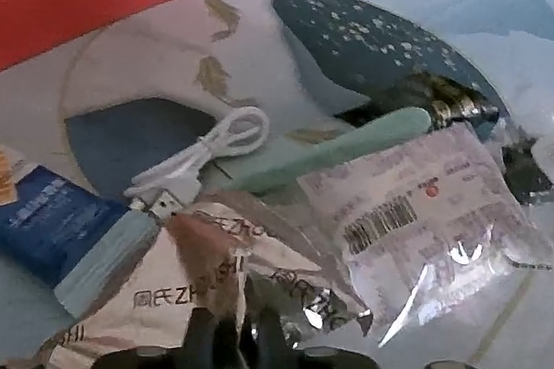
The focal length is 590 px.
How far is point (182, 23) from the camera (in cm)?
34.1
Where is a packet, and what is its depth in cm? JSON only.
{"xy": [428, 224], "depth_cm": 19.8}
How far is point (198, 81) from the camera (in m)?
0.30
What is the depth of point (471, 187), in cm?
20.2
